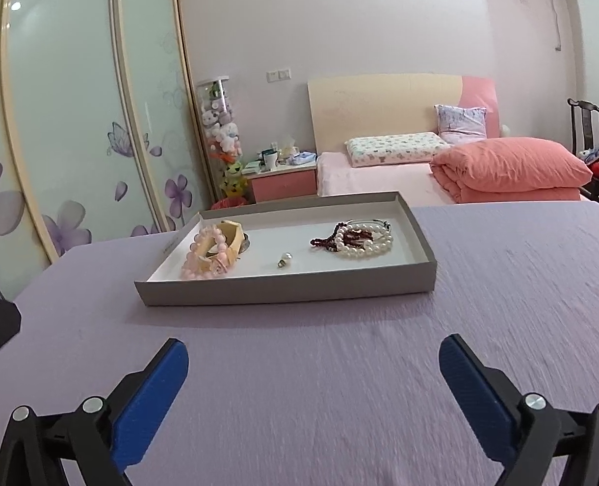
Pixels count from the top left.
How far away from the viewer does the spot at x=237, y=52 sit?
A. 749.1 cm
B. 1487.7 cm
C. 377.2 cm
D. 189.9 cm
D. 189.9 cm

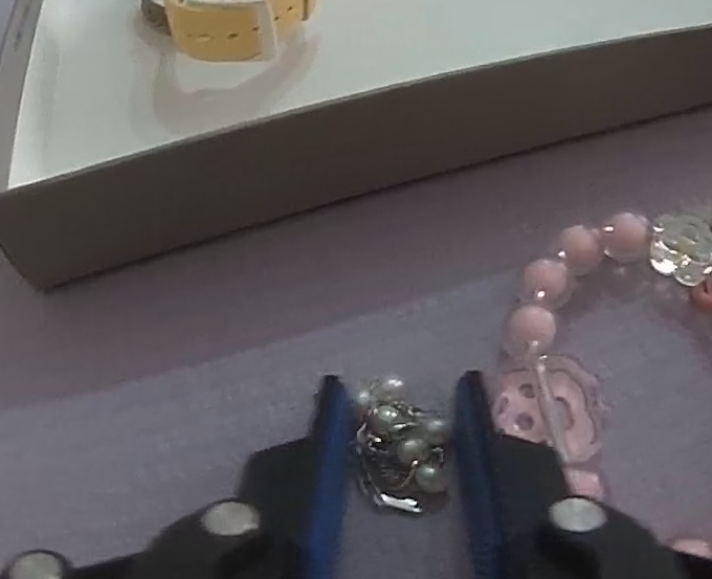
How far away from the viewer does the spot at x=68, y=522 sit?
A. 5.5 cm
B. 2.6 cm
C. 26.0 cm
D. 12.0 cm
D. 12.0 cm

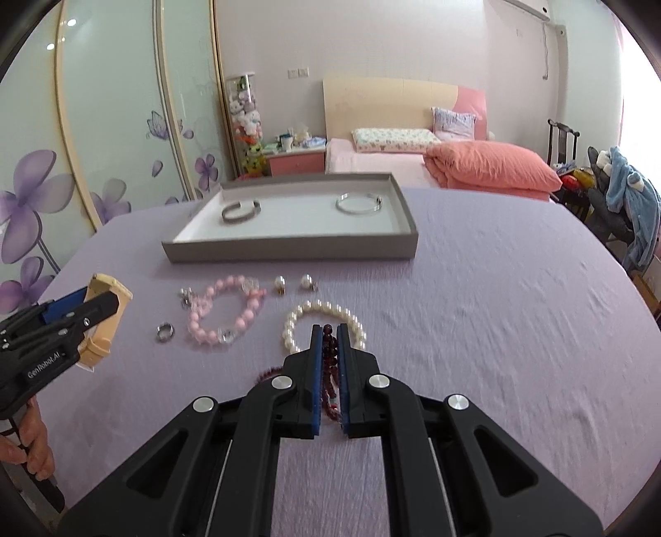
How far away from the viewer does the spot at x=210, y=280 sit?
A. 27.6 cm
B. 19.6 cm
A. 27.6 cm

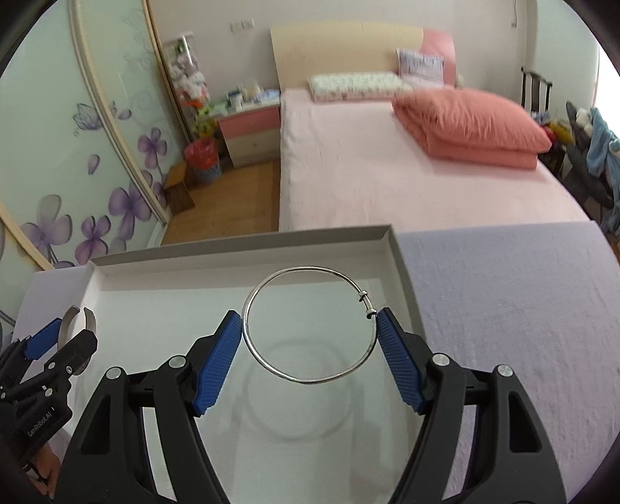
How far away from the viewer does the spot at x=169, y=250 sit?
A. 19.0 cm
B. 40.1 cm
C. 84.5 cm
A. 19.0 cm

